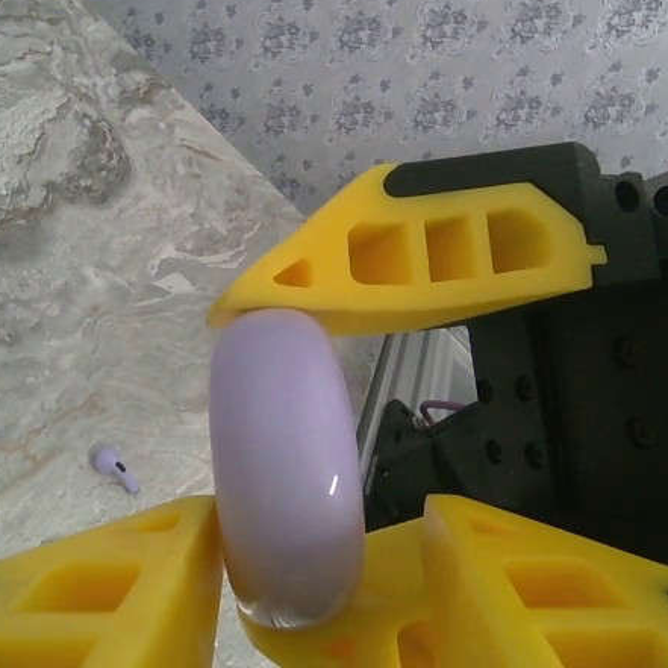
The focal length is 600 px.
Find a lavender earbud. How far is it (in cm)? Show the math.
Location: (103, 455)
Edges: (96, 445), (125, 489)
Size in pixels = sqrt((125 - 96)^2 + (489 - 445)^2) = 53 px
Physical size: about 3.2 cm
Depth = focal length * physical size / size in pixels = 600 * 3.2 / 53 = 36.2 cm
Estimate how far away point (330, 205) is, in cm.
9.1
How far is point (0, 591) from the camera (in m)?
0.06
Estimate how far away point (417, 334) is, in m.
0.69
